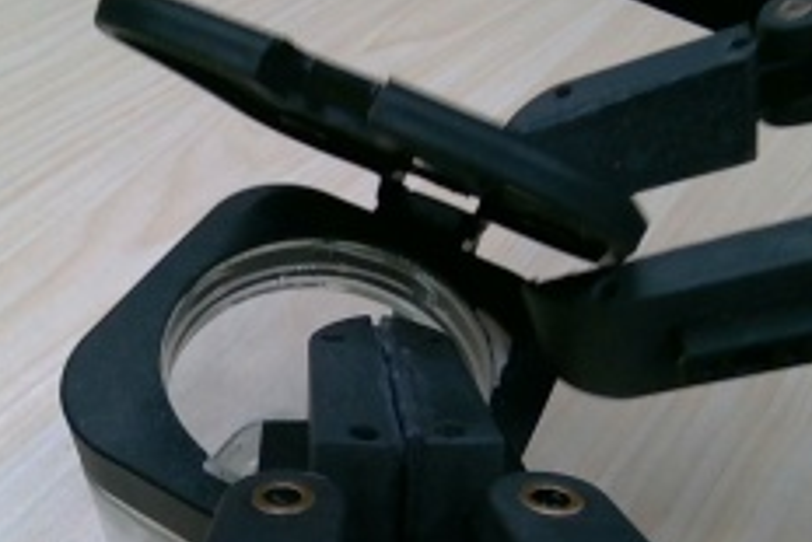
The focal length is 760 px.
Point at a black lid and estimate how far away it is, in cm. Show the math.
Location: (554, 201)
Edge pixels: (99, 6), (637, 234)
Apparent size = √((637 - 99)² + (234 - 6)²) = 584 px
Real size ≈ 8.7 cm
Distance = focal length × real size / apparent size = 760 × 8.7 / 584 = 11.3 cm
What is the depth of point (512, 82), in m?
0.34
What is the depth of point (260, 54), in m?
0.11
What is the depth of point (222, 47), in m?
0.11
